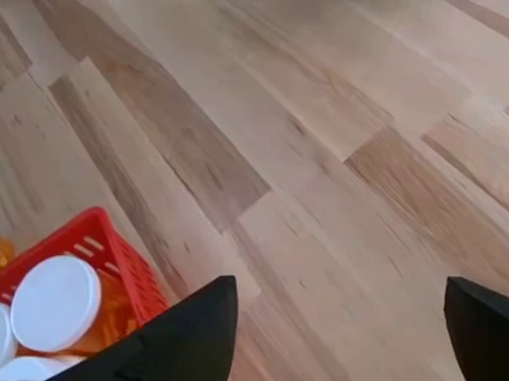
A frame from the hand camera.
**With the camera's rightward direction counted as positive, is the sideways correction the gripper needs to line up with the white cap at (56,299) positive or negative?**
negative

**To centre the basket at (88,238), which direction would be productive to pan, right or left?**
left

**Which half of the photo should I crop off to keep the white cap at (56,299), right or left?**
right

